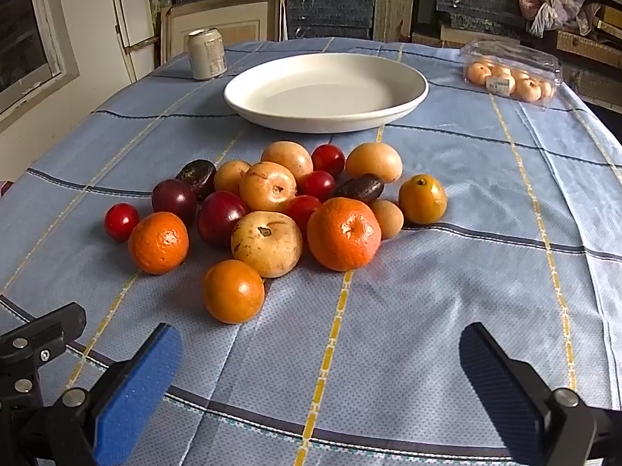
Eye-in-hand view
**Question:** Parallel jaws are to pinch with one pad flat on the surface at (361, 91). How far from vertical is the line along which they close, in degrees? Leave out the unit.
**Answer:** 1

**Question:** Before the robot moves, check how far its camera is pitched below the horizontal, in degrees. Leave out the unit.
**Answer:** 45

